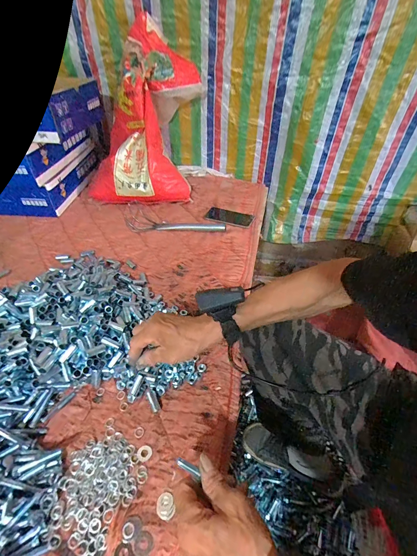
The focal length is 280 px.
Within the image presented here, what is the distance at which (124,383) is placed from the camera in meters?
0.47

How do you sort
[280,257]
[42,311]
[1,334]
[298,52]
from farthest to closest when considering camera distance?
1. [280,257]
2. [298,52]
3. [42,311]
4. [1,334]

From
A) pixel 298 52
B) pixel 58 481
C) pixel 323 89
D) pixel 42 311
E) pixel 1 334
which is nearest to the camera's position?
pixel 58 481

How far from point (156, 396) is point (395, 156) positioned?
106.0 centimetres

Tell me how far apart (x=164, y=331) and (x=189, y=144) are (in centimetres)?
82.2

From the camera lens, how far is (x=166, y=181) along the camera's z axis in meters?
0.88

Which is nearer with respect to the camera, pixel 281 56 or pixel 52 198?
pixel 281 56

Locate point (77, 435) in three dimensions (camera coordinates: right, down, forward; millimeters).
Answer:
(-195, 236, 415)

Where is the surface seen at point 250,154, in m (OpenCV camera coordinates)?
(0.154, -0.448, 1.005)

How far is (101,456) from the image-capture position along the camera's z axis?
1.291ft

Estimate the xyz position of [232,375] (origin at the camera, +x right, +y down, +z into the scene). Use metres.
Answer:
(0.043, 0.178, 0.506)

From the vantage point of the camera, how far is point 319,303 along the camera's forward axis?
426 millimetres

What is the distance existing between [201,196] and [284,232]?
16.56 inches

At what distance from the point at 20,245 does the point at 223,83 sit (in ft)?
2.46

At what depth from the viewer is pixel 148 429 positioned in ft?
1.40

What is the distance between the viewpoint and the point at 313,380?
0.46m

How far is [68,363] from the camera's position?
464 mm

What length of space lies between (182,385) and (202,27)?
88.3 cm

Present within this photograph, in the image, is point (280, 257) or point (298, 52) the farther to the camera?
point (280, 257)

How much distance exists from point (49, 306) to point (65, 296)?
0.118 feet

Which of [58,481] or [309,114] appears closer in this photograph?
[58,481]

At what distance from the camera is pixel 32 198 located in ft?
2.61

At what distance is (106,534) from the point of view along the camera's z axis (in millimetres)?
330
